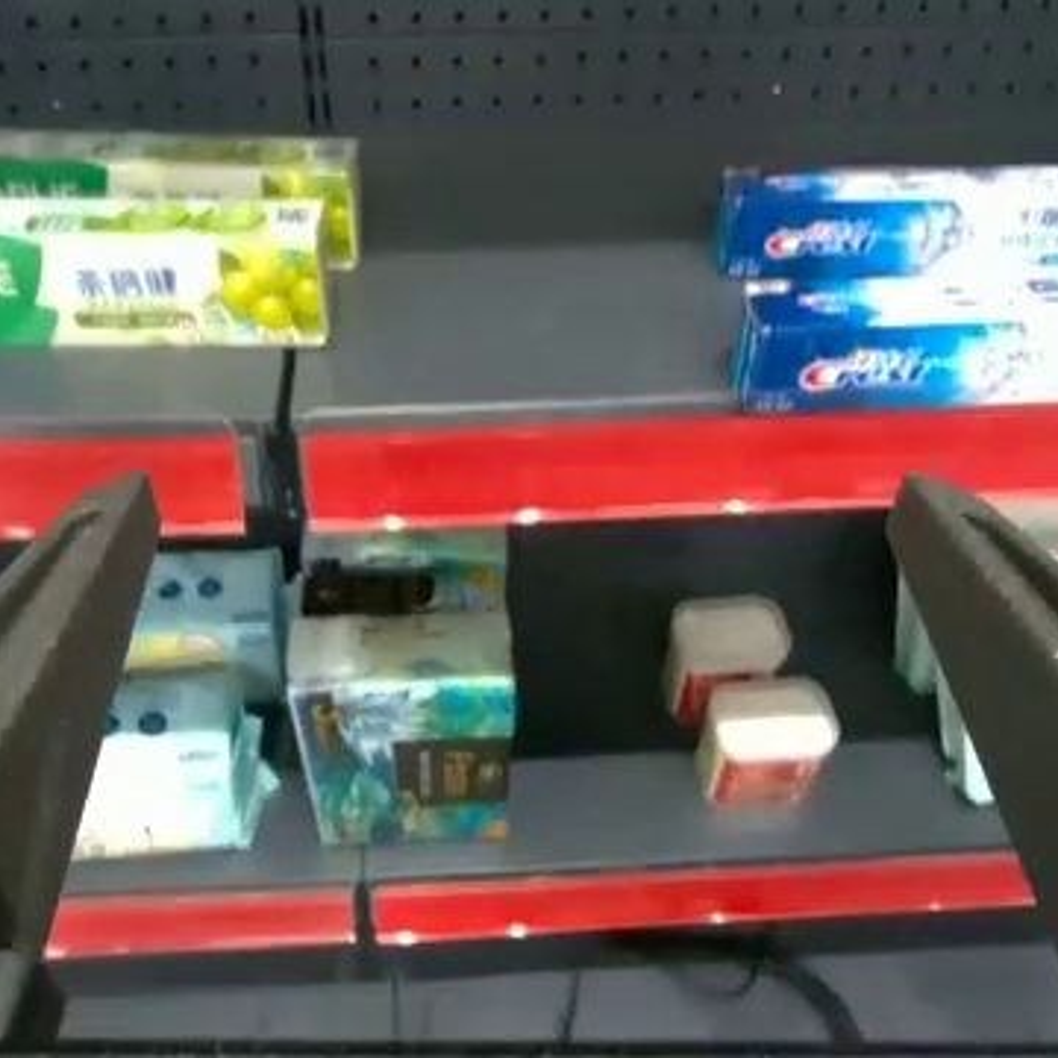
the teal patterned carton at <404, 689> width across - 12.8 centimeters
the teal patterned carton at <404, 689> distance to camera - 55.1 centimeters
